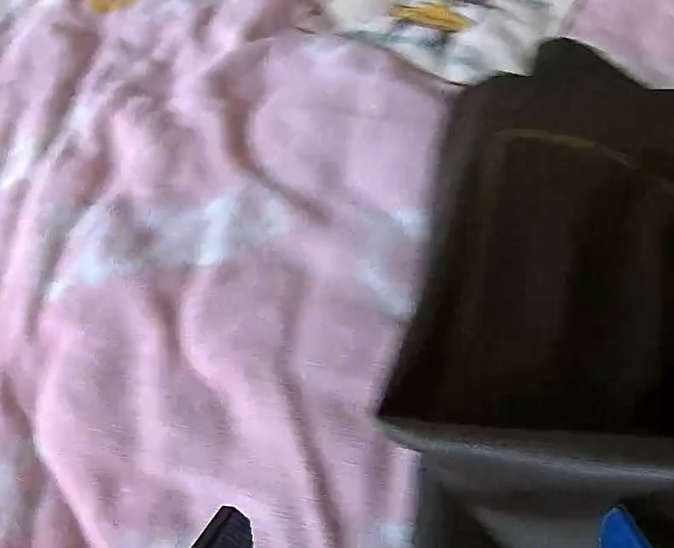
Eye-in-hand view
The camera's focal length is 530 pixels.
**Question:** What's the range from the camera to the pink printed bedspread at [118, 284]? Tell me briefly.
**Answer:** In this image, the depth of the pink printed bedspread at [118, 284] is roughly 25.5 cm.

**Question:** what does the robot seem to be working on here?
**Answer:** probably folding or handling dark fabric

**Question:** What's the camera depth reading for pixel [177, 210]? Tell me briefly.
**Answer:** Seen from the camera, pixel [177, 210] lies at a depth of 27.0 cm.

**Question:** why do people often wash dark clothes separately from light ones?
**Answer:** so the dye doesn't bleed

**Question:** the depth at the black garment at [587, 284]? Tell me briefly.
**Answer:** In camera coordinates, the black garment at [587, 284] has a depth of 18.5 cm.

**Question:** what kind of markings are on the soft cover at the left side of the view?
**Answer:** It has irregular whitish patches on a pink background.

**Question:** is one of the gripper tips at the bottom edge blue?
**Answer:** yes, the right one

